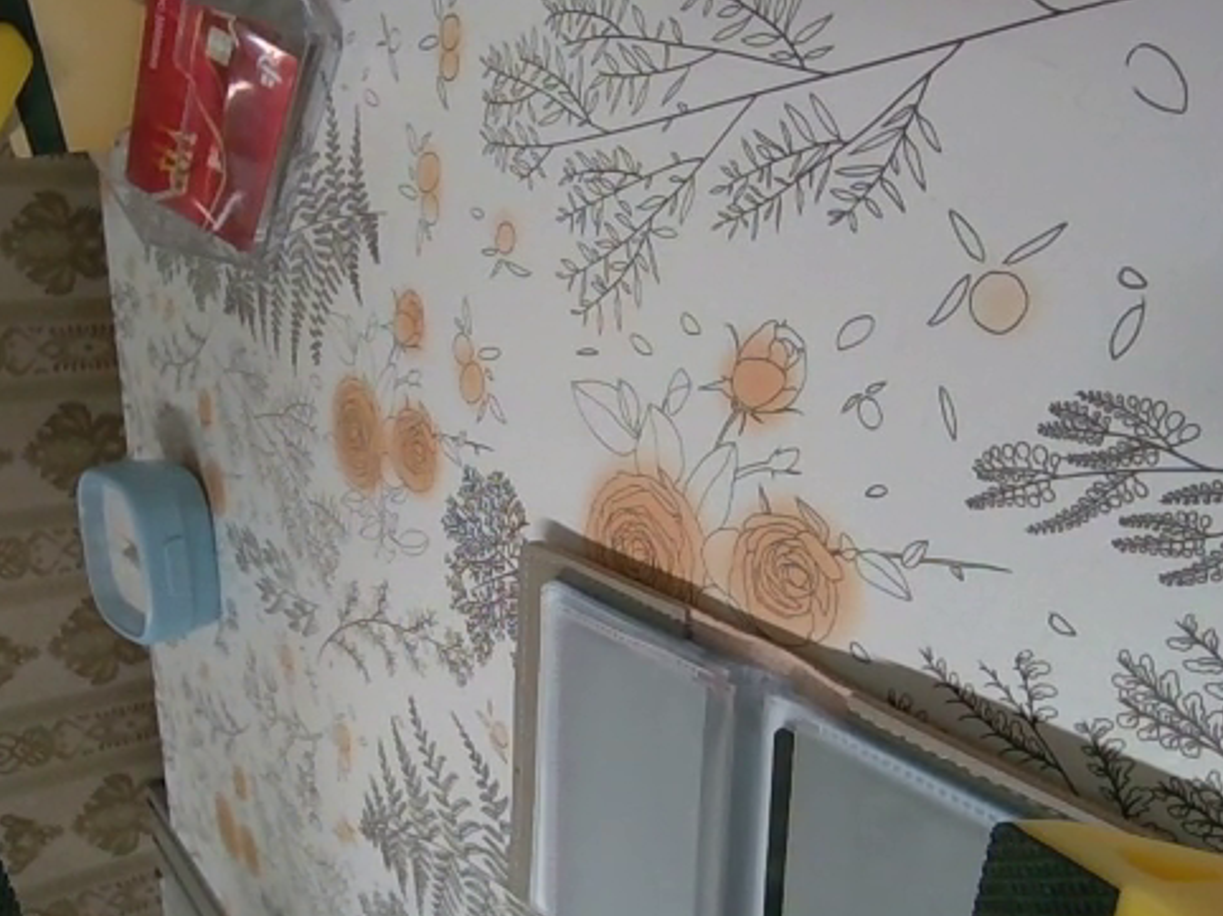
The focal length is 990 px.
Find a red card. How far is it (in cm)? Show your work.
Position in the image: (216, 90)
Edge pixels: (181, 215), (228, 17)
Apparent size = sqrt((228 - 181)**2 + (215 - 17)**2) = 204 px
Physical size ~ 7.2 cm
Depth = focal length * physical size / apparent size = 990 * 7.2 / 204 = 34.9 cm
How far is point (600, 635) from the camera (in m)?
0.22
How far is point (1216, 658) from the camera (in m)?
0.13
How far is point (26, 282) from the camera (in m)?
0.66
